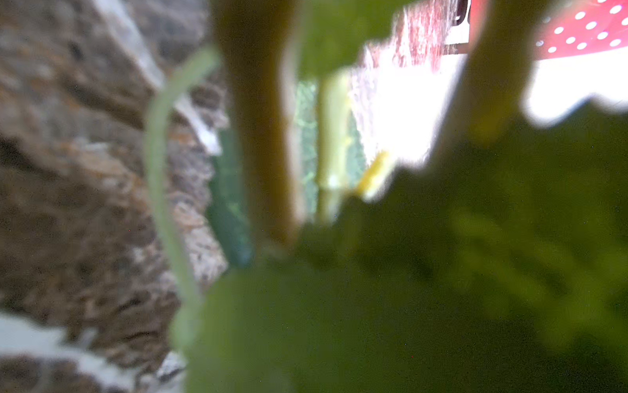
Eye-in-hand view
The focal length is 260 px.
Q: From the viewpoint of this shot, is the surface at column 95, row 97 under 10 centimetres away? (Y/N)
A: Y
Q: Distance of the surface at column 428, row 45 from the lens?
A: 20.1 centimetres
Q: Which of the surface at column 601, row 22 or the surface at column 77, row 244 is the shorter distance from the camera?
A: The surface at column 77, row 244
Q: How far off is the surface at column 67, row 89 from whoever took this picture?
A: 3.8 centimetres
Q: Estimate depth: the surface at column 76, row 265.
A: 4.3 centimetres
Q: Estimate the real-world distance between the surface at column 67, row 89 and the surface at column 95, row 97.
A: 0.3 centimetres
